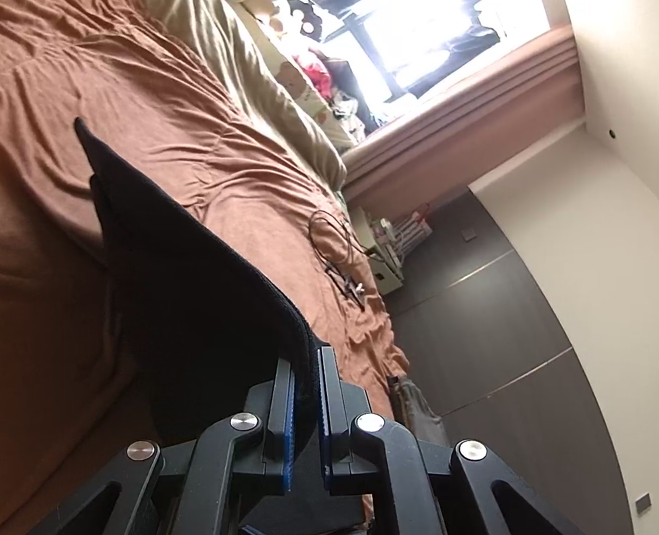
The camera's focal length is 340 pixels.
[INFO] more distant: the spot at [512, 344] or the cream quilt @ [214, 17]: The spot at [512, 344]
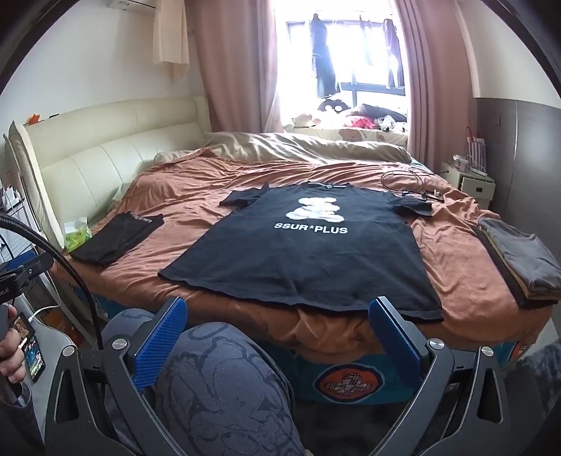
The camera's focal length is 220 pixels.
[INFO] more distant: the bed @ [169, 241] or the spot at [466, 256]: The bed @ [169, 241]
